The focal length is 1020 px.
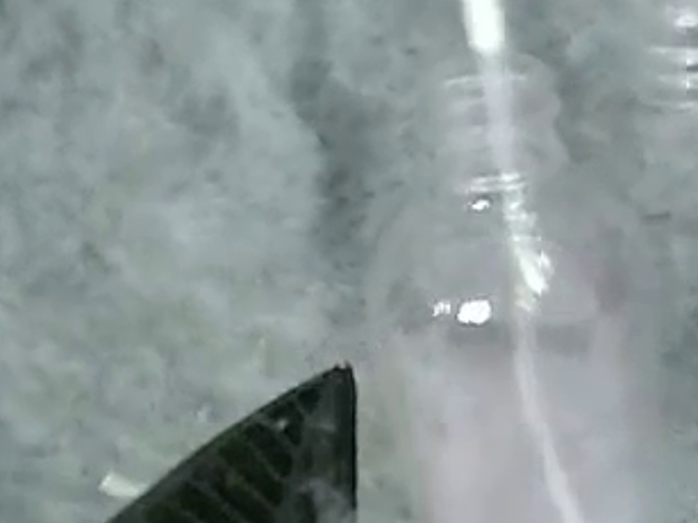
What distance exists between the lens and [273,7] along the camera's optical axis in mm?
155

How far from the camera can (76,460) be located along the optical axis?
0.201 metres

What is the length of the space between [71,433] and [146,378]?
0.020 m

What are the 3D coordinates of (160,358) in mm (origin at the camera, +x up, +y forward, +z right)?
(-17, 187, -33)

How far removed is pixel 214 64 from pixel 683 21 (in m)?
0.071

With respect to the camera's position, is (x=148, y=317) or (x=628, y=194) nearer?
(x=628, y=194)

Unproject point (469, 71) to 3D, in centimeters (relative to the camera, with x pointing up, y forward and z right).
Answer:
(2.9, 15.3, 1.8)

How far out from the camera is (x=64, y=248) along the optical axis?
180 millimetres

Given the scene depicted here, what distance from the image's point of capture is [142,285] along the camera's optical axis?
0.181 metres

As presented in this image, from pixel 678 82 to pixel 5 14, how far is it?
0.103 metres

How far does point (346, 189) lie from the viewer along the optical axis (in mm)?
166

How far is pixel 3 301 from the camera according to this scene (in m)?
0.187

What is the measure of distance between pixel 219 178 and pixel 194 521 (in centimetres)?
7.3

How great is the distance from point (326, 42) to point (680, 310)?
0.072m

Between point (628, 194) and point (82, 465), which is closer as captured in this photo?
point (628, 194)

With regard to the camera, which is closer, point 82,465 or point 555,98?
point 555,98

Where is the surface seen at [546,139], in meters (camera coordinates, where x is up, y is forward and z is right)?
(0.019, 0.156, 0.030)

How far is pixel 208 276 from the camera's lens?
0.178 metres

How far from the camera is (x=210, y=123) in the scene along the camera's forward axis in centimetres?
16.5

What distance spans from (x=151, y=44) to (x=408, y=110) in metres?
0.040

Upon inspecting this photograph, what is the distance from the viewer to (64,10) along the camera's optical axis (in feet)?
0.527
